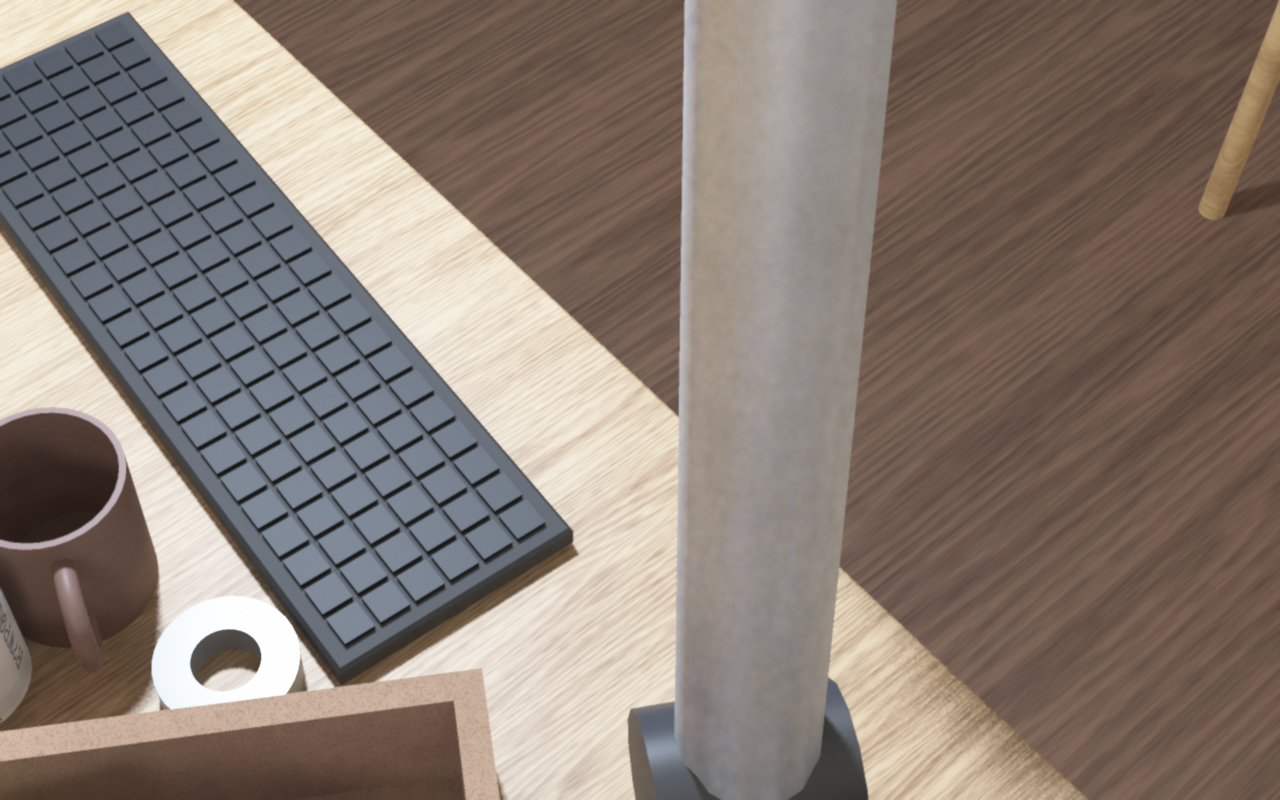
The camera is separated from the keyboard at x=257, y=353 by 38.8 inches.
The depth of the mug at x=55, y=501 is 36.7 inches.
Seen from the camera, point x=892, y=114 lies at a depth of 85.7 inches.
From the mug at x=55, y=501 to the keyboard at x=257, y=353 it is 4.8 inches.
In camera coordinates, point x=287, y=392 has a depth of 38.3 inches.
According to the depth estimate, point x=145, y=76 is 43.2 inches from the camera.
